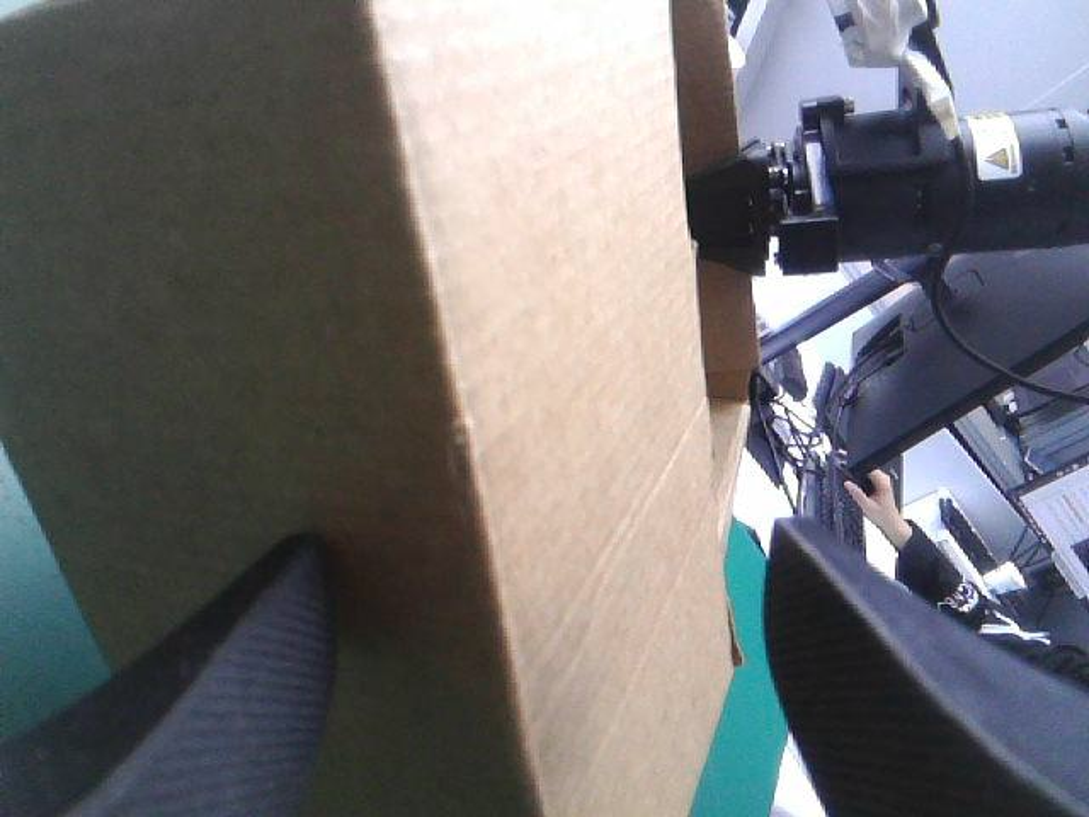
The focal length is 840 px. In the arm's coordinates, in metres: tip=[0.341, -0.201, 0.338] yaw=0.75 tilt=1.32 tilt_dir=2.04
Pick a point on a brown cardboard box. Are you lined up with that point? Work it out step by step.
Brown cardboard box: at (349, 279)
Going straight down, the gripper lands at: (537, 593)
Error right in the image ~ -0.049 m
Error up in the image ~ 0.014 m
Image right, in the arm's axes = (cos(yaw), sin(yaw)) = (cos(0.75), sin(0.75)) = (0.732, 0.682)
Image up, in the arm's axes = (-sin(yaw), cos(yaw)) = (-0.682, 0.732)
Move = error right * image right + error up * image up = -0.049 * (0.732, 0.682) + 0.014 * (-0.682, 0.732) = (-0.045, -0.023) m
Target = tip + move = (0.341, -0.201) + (-0.045, -0.023) = (0.296, -0.224) m
Length of the move = sqrt((-0.045)**2 + (-0.023)**2) = 0.051 m
Lined up (within 0.02 m)? 0.051 >= 0.02, so no
